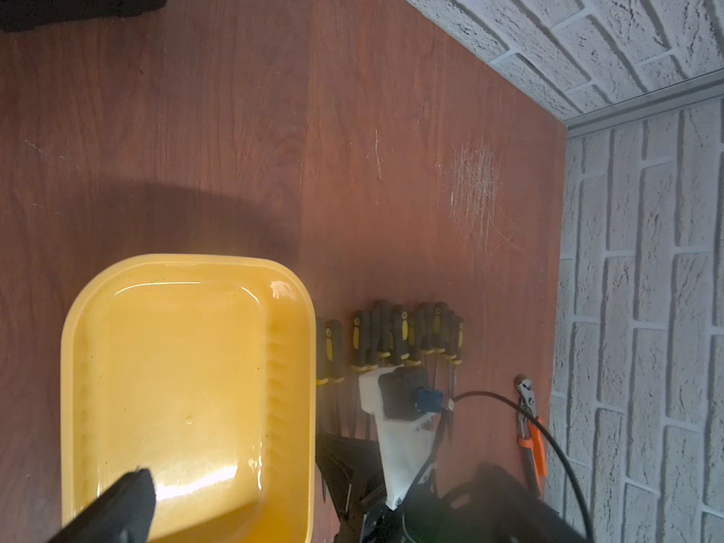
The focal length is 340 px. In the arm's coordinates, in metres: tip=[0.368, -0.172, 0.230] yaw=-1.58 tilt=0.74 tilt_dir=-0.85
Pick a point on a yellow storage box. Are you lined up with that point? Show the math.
Yellow storage box: pixel (177, 367)
Where the gripper would land if it went straight down: (164, 352)
Error right in the image ≈ 0.009 m
Error up in the image ≈ -0.012 m
Image right, in the arm's axes = (cos(yaw), sin(yaw)) = (cos(-1.58), sin(-1.58)) = (-0.009, -1.000)
Image up, in the arm's axes = (-sin(yaw), cos(yaw)) = (1.000, -0.009)
Move = error right × image right + error up × image up = 0.009 × (-0.009, -1.000) + (-0.012) × (1.000, -0.009) = (-0.012, -0.009) m
Goal = tip + move = (0.368, -0.172) + (-0.012, -0.009) = (0.356, -0.181) m
Distance to move = √((-0.012)² + (-0.009)²) = 0.015 m
Lined up (within 0.02 m)? 0.015 < 0.02, so yes
